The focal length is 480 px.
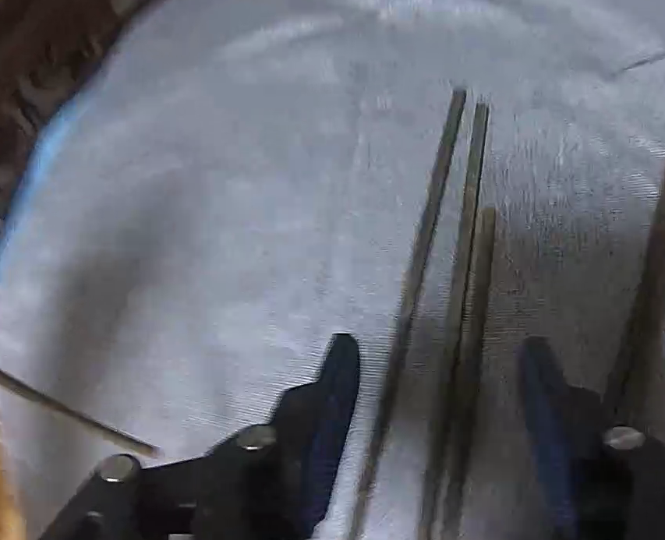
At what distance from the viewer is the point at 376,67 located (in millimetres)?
264

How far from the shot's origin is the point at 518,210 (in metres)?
0.182

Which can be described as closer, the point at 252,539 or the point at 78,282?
the point at 252,539

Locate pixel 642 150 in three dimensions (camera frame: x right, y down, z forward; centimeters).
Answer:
(12.6, -4.8, 16.3)

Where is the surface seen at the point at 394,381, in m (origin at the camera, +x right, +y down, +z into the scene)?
(0.023, 0.043, 0.179)

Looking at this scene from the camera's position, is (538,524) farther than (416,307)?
No

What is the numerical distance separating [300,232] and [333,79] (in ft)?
0.352

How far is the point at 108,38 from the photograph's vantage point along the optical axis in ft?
1.828

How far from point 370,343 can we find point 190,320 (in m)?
0.106

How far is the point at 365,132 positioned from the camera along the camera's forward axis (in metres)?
0.244

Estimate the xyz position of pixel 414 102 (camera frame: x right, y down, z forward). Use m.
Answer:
(0.041, -0.087, 0.236)

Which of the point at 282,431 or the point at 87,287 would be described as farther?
the point at 87,287

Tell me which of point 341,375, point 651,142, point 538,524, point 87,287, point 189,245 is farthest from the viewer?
point 87,287

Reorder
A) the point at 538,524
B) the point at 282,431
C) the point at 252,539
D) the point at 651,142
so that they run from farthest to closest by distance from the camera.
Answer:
the point at 651,142 > the point at 538,524 > the point at 282,431 > the point at 252,539

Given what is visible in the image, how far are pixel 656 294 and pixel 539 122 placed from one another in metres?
0.096

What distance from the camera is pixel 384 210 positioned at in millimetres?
215

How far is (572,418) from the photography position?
0.272ft

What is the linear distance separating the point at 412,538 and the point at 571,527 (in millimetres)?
100

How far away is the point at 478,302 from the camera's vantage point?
6.89 inches

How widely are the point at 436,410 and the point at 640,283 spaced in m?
0.087

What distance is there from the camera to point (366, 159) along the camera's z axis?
0.234m

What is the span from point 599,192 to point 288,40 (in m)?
0.257

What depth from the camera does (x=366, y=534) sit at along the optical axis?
6.23 inches
